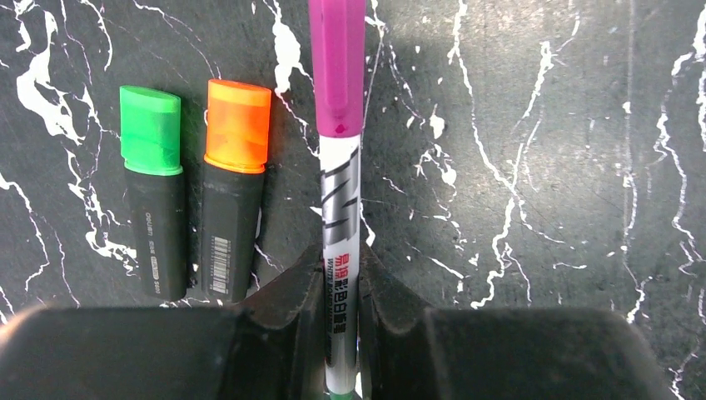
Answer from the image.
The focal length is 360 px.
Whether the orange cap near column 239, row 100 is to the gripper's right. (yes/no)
No.

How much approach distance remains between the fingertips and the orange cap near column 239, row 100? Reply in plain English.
The along-axis distance from the fingertips to the orange cap near column 239, row 100 works out to 4 centimeters.

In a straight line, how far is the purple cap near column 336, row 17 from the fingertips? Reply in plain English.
The purple cap near column 336, row 17 is located 10 centimeters from the end effector's fingertips.

